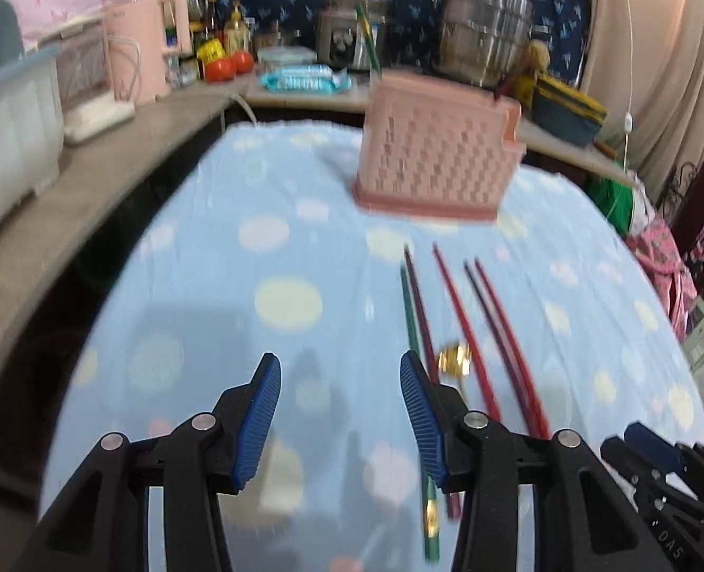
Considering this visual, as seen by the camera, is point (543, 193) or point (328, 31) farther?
point (328, 31)

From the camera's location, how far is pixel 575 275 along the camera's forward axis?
1.074ft

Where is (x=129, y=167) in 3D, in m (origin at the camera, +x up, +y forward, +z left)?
(0.137, 0.297, 0.259)

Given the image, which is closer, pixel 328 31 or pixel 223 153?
pixel 223 153

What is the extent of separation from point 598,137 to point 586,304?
111.4cm

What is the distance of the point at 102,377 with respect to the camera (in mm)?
181

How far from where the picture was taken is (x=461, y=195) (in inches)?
13.68

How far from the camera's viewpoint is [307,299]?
25.7cm

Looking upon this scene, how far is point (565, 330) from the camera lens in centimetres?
26.7

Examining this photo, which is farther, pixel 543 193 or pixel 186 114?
pixel 543 193

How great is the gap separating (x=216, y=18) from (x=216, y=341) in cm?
111.0

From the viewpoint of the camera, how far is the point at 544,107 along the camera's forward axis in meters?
0.673

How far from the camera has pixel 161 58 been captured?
45.1cm

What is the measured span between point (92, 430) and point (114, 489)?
0.573 ft

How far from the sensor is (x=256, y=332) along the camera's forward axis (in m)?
0.230

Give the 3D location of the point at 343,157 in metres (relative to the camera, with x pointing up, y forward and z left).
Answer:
(0.179, 0.430, 0.010)

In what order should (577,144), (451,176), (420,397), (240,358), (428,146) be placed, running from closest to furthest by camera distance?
(420,397) < (240,358) < (428,146) < (451,176) < (577,144)

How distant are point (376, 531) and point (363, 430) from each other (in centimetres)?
6.8

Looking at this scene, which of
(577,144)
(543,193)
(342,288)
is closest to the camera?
(342,288)

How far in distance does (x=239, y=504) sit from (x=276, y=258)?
0.200 meters

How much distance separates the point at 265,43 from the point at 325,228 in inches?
36.59

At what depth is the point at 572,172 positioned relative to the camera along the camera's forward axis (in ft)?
2.414

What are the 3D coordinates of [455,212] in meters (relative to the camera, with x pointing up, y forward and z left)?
(0.084, 0.360, -0.121)
